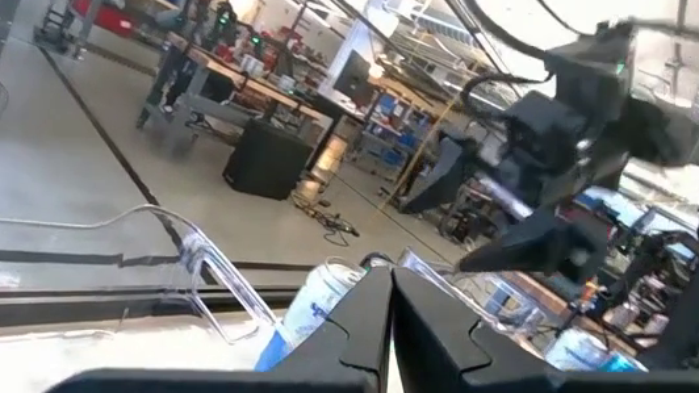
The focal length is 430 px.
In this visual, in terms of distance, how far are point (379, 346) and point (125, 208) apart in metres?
2.719

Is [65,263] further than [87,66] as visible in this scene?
No

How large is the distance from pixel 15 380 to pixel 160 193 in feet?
9.233

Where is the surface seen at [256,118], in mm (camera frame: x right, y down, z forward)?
(-783, -654, 3647)

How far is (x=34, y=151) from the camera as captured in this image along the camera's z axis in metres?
2.502

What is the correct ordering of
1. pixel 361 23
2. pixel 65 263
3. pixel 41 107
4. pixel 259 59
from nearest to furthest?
pixel 65 263 < pixel 41 107 < pixel 259 59 < pixel 361 23

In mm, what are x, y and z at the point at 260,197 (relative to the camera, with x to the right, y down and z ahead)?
(-775, 14, 3752)

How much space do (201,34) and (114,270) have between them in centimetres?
365.9

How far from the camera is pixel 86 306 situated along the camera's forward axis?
1.052 ft

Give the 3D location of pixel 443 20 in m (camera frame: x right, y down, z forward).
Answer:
(0.965, -1.803, 4.403)

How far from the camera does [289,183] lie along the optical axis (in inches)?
151.85

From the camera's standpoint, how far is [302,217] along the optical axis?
3.843 m

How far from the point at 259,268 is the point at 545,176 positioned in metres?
2.437

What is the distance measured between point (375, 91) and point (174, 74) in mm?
1980

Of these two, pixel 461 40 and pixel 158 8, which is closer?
pixel 158 8

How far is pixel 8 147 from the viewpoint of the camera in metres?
2.403

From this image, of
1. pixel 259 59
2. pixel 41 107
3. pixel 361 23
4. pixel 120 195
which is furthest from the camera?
pixel 361 23

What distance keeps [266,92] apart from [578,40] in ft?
11.565

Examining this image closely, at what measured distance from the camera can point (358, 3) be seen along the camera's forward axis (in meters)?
4.285

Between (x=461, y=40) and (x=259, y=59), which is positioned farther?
(x=461, y=40)

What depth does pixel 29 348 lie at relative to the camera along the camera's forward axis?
279 millimetres

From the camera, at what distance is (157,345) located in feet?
1.117

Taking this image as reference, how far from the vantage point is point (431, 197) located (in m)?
0.374
